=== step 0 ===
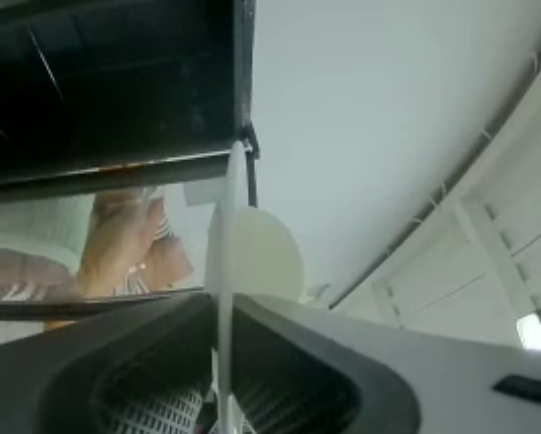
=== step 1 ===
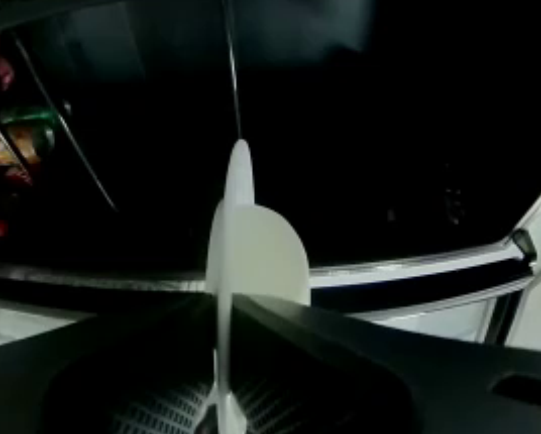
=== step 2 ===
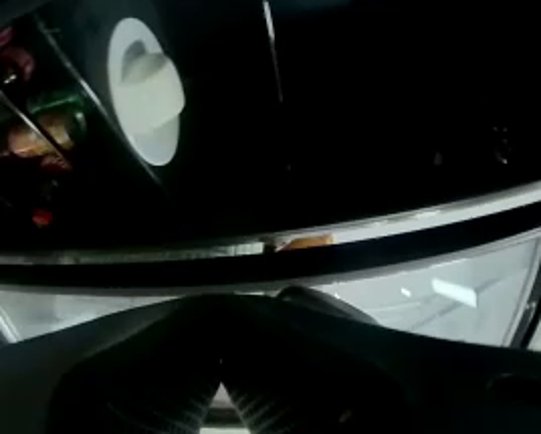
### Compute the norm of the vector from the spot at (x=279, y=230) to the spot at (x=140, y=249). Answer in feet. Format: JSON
{"estimate_ft": 0.6}

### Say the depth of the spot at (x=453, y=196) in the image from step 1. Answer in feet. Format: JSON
{"estimate_ft": 1.2}

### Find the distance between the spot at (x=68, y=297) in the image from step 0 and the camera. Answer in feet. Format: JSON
{"estimate_ft": 2.3}

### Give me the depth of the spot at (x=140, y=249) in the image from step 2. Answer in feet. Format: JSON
{"estimate_ft": 1.3}

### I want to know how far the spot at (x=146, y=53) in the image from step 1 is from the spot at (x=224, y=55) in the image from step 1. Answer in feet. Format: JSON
{"estimate_ft": 0.4}

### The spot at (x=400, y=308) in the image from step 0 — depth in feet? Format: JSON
{"estimate_ft": 11.7}

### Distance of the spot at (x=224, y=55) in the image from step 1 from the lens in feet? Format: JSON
{"estimate_ft": 1.4}

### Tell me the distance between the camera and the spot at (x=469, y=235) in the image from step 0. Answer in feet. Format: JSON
{"estimate_ft": 7.7}

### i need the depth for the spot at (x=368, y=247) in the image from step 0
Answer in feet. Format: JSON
{"estimate_ft": 10.4}

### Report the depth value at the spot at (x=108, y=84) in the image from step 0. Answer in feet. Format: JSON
{"estimate_ft": 2.1}

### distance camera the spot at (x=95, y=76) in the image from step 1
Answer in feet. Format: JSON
{"estimate_ft": 1.4}

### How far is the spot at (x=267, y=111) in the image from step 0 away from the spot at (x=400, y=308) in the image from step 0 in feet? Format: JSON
{"estimate_ft": 10.5}

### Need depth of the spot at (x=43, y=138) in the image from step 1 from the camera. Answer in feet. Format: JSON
{"estimate_ft": 1.1}

